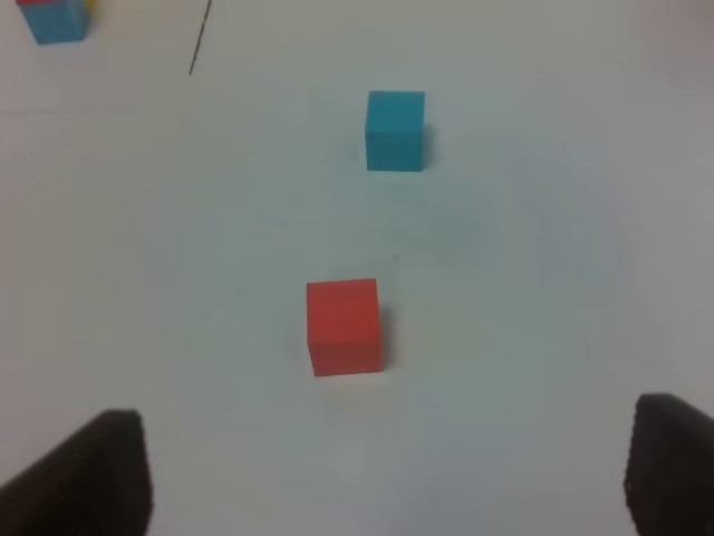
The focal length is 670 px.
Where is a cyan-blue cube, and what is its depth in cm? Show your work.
Location: (395, 112)
Opposite edges: (395, 92), (395, 170)
Size in pixels = 170 - 92 = 78 px
Actual size ≈ 5.4 cm
Depth = focal length * actual size / size in pixels = 670 * 5.4 / 78 = 46.4 cm
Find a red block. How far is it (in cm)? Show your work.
Location: (343, 307)
Opposite edges: (340, 282), (347, 373)
Size in pixels = sqrt((347 - 340)^2 + (373 - 282)^2) = 91 px
Actual size ≈ 5.3 cm
Depth = focal length * actual size / size in pixels = 670 * 5.3 / 91 = 39.0 cm
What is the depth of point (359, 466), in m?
0.36
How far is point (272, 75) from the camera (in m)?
0.57
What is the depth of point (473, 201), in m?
0.47
